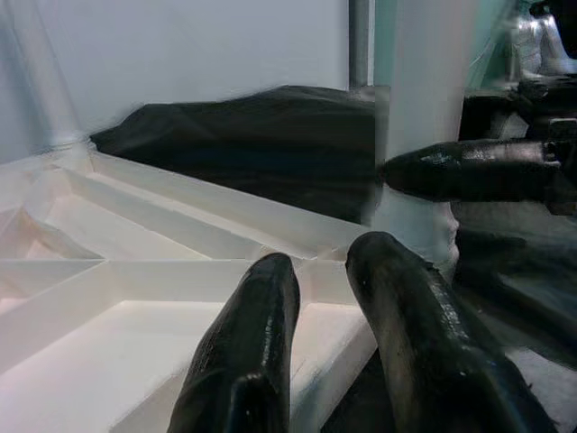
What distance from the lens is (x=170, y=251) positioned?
0.865 feet

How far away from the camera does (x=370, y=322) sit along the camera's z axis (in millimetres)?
86

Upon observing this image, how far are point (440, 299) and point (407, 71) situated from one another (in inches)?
5.34

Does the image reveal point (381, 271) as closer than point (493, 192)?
Yes

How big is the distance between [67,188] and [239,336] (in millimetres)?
396

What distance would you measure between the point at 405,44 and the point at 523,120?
0.070 m

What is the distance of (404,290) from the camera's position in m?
0.069

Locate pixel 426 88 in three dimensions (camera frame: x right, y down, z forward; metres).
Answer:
(0.061, -0.058, 0.167)

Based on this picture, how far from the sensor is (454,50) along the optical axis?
0.161 metres

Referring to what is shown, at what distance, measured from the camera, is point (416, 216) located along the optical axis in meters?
0.189

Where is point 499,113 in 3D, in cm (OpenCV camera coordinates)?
(11.0, -5.5, 19.5)

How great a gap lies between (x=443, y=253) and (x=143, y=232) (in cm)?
22.2

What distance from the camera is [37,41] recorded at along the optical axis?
1.384ft

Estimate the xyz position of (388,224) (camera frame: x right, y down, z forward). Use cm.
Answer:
(5.2, 0.5, 20.0)

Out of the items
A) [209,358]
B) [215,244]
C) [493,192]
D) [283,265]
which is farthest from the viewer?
[215,244]

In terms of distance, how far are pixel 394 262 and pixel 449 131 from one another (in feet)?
0.394

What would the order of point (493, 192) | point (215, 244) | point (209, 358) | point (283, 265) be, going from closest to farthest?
point (209, 358) → point (283, 265) → point (493, 192) → point (215, 244)

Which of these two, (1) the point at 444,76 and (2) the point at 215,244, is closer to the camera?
(1) the point at 444,76

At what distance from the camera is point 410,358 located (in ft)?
0.204

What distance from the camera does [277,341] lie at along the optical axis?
6.5 centimetres

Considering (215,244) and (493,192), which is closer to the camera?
(493,192)

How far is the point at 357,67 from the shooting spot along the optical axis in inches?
35.53

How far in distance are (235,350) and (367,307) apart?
38 mm
